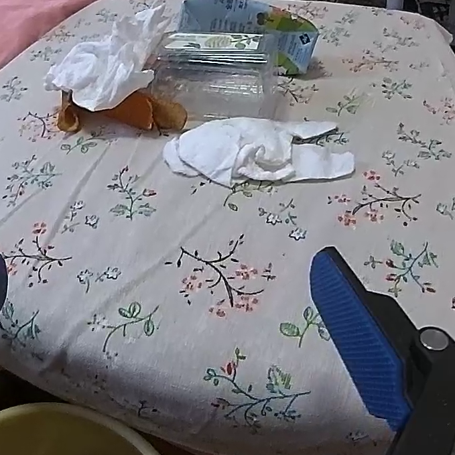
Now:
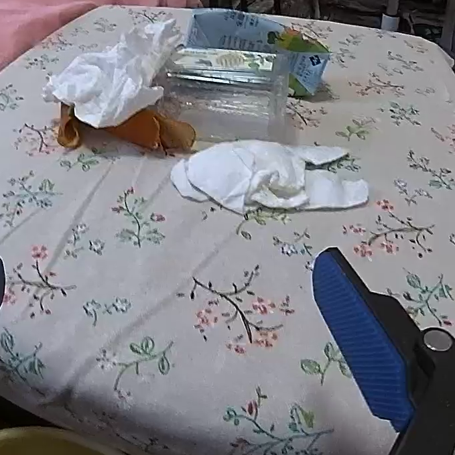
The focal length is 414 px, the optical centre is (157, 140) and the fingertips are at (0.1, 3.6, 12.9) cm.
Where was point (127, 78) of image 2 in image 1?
[119, 64]
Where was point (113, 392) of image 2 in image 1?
[102, 353]
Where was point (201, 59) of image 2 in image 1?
[190, 42]
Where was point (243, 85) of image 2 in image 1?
[233, 65]
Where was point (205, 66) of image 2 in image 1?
[194, 49]
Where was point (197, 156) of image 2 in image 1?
[187, 134]
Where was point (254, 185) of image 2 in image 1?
[241, 159]
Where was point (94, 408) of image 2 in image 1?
[87, 371]
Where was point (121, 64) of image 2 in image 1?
[114, 51]
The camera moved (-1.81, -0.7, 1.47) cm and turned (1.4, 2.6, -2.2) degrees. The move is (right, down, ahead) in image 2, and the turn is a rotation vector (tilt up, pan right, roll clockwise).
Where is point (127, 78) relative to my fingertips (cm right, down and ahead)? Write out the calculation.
Same point in image 1: (119, 64)
Lens distortion: small
Corrected for the turn = (119, 64) rotated by (-1.4, -2.6, 2.2) degrees = (103, 72)
Parallax in x = 103 - 127 = -24 px
Pixels from centre = 103 - 157 = -54 px
Depth = (focal length · move right - pixels from centre · move ahead) / parallax = (414 · (-1.81) - (-54) · 1.47) / (-24) = (-749.34 - (-79.38)) / (-24) = -669.96 / (-24) = 27.9 cm
Right of the camera = (x - centre x) · depth / focal length = (127 - 157) · 27.9 / 414 = -2.0 cm
Down from the camera = (y - centre y) · depth / focal length = (78 - 140) · 27.9 / 414 = -4.2 cm
Offset = (right, down, depth) - fingertips = (-2.0, -4.2, 27.9) - (0.1, 3.6, 12.9) = (-2.1, -7.8, 15.0) cm
Would the fingertips close on that exact spot? no
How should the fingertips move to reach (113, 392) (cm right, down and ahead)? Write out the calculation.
Same point in image 1: (102, 353)
Lens distortion: large, but it mostly cancels out here
Corrected for the turn = (102, 353) rotated by (-1.4, -2.6, 2.2) degrees = (73, 365)
Parallax in x = 73 - 113 = -40 px
Pixels from centre = 73 - 157 = -84 px
Depth = (focal length · move right - pixels from centre · move ahead) / parallax = (414 · (-1.81) - (-84) · 1.47) / (-40) = (-749.34 - (-123.48)) / (-40) = -625.86 / (-40) = 15.6 cm
Right of the camera ≈ -1.9 cm
Down from the camera ≈ 11.0 cm
Offset = (right, down, depth) - fingertips = (-1.9, 11.0, 15.6) - (0.1, 3.6, 12.9) = (-2.0, 7.4, 2.7) cm
Would the fingertips close on that exact spot? no
